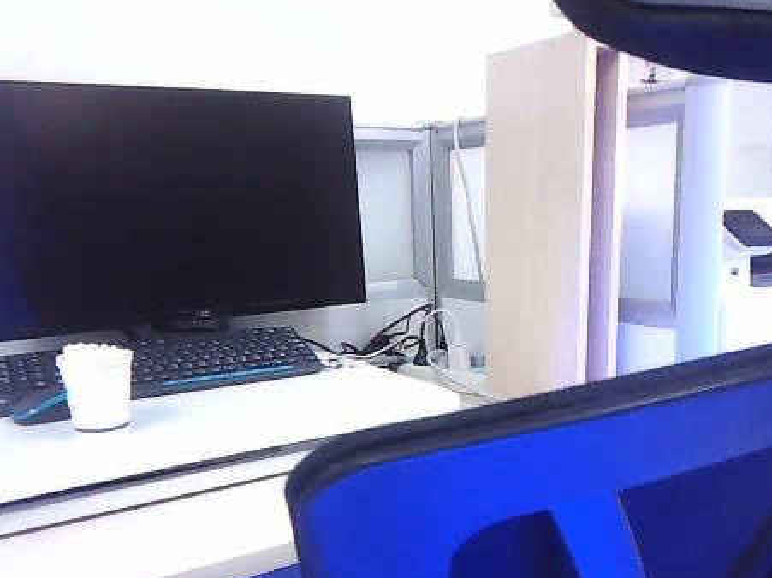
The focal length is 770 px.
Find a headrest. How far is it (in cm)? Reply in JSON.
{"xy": [764, 21], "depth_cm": 29.3}
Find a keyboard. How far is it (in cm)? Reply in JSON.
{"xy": [149, 365], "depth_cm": 111.7}
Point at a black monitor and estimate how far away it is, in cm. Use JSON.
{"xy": [149, 202], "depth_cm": 115.0}
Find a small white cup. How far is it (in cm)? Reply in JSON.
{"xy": [98, 387], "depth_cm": 87.6}
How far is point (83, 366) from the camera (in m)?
0.866
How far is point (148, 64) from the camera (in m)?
1.252
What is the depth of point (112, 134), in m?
1.111
